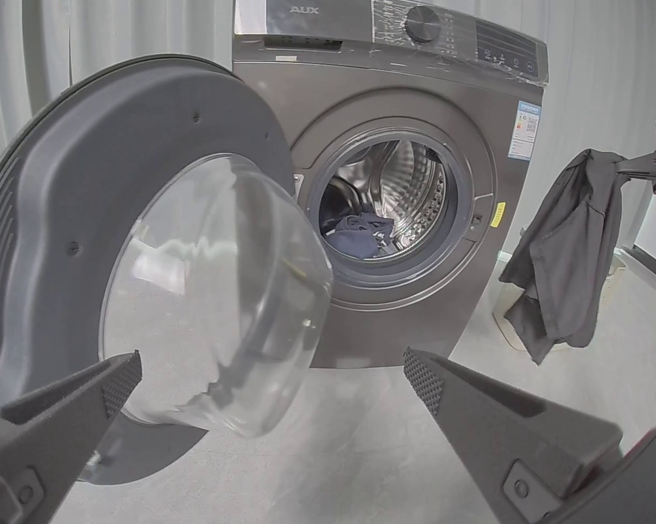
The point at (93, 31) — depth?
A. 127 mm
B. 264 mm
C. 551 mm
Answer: C
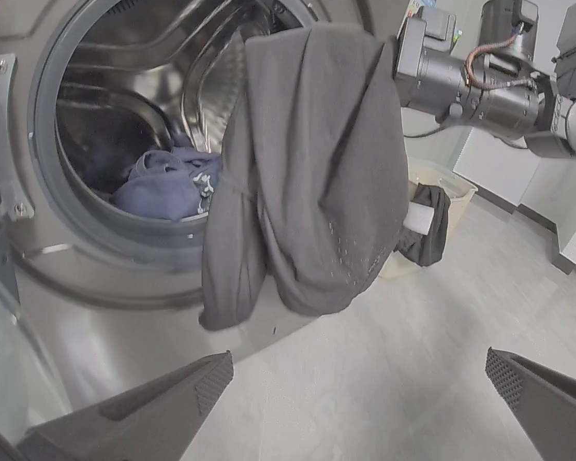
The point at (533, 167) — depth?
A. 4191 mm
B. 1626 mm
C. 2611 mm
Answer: B
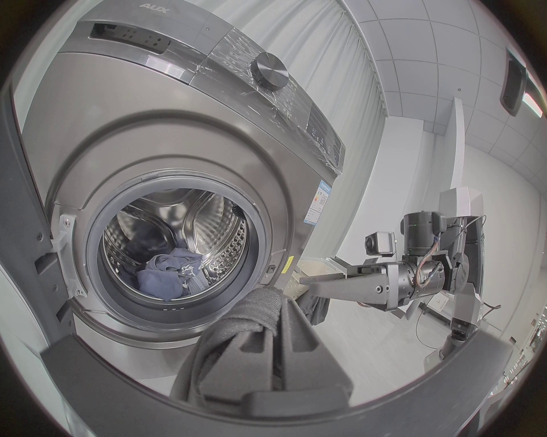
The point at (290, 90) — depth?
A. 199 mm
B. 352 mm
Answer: A
